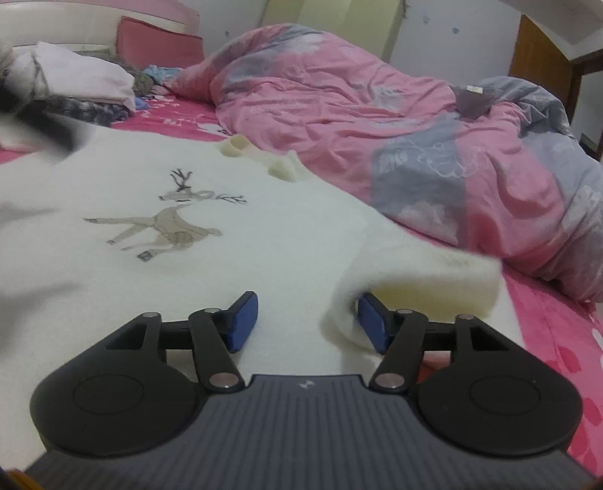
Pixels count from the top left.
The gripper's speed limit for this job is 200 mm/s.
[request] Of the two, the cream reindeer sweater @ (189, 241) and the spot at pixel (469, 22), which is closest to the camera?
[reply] the cream reindeer sweater @ (189, 241)
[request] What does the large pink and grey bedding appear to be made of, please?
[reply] It appears to be made of soft fabric.
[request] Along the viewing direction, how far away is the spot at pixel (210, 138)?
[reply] around 51.9 cm
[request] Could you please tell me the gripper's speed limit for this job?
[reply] The gripper's speed limit is 200 mm/s.
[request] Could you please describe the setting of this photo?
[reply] It looks like a bedroom, with clothing and bedding laid out on a bed.
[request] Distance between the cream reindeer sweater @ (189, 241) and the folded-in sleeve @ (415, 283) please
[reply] around 16.3 cm
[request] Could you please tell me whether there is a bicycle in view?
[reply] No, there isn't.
